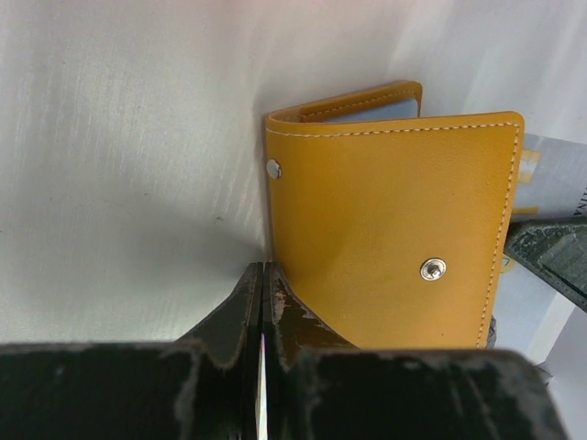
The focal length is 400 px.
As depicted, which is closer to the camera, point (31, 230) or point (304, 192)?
point (31, 230)

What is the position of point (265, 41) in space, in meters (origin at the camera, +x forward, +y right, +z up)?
(0.118, -0.009, 0.053)

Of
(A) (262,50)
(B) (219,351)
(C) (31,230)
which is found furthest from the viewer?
(A) (262,50)

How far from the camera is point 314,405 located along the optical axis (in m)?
0.031

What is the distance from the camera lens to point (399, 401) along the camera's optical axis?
0.100ft

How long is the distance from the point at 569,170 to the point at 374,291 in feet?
0.242

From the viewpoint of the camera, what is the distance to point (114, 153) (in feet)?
0.337

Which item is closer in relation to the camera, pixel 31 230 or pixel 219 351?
pixel 219 351

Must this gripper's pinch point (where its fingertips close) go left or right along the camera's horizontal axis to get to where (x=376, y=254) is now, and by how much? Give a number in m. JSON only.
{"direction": "right", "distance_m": 0.039}

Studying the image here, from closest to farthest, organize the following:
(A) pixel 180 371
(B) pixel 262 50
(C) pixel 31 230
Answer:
(A) pixel 180 371, (C) pixel 31 230, (B) pixel 262 50

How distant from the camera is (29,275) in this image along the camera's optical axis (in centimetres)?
10.1

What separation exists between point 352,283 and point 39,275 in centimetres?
9.7

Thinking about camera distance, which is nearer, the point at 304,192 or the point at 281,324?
the point at 281,324

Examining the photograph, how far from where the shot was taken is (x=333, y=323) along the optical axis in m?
0.147

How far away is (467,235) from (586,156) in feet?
0.144

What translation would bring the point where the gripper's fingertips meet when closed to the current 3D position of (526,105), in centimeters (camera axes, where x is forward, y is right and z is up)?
(8.4, 14.4, 8.4)

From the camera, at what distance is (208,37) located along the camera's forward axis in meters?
0.107

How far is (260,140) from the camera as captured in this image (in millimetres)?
130

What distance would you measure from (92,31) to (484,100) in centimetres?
18.3

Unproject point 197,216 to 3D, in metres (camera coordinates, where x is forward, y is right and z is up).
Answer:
(0.126, -0.031, 0.001)

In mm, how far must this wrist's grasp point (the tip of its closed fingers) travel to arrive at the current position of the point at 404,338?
58

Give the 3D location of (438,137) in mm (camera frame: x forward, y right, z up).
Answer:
(120, 43, 25)

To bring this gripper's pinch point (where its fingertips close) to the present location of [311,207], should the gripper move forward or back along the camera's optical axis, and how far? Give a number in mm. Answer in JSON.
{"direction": "back", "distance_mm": 19}

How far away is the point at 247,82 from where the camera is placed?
119 millimetres

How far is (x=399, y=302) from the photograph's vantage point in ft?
0.467

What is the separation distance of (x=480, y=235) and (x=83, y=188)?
122 millimetres
